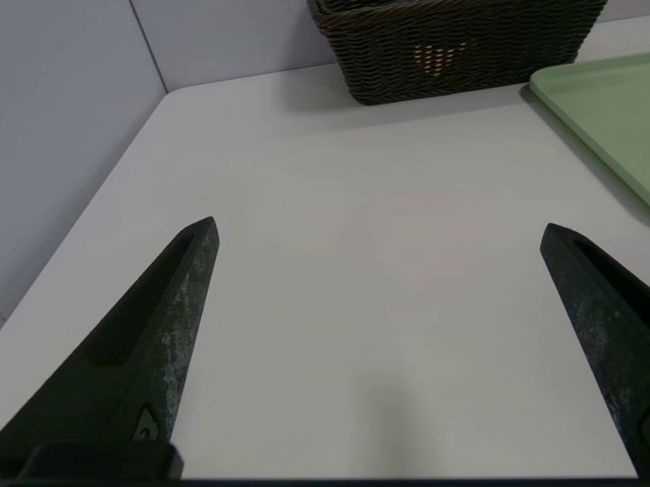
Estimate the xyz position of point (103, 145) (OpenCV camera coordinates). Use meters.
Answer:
(-0.225, -0.100, 0.456)

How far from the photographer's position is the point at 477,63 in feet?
1.410

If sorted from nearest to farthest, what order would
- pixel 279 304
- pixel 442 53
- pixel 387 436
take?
pixel 387 436, pixel 279 304, pixel 442 53

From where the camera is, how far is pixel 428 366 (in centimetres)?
21.0

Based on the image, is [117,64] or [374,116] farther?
[117,64]

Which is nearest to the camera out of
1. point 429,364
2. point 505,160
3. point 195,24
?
point 429,364

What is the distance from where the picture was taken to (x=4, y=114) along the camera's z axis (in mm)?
332

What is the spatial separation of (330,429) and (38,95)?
0.359m

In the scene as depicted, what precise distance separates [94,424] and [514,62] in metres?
0.477

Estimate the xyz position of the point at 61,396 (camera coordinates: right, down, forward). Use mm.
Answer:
(-41, 24, 69)

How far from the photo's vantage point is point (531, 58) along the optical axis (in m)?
0.427

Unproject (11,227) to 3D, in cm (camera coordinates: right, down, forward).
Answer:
(-22.8, -1.2, 32.7)

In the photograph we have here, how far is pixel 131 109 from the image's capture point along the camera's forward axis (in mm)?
514

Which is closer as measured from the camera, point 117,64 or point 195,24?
point 117,64

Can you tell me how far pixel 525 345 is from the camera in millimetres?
208

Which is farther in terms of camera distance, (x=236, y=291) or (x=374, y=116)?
(x=374, y=116)

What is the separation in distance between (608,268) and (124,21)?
0.582 m

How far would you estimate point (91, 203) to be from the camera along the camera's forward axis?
1.294 ft

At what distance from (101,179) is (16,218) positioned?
0.395 ft

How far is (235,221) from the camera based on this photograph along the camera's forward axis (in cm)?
33.4

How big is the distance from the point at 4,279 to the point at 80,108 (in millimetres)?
186

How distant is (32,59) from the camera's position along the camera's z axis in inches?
14.38

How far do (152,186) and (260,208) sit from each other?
0.404ft
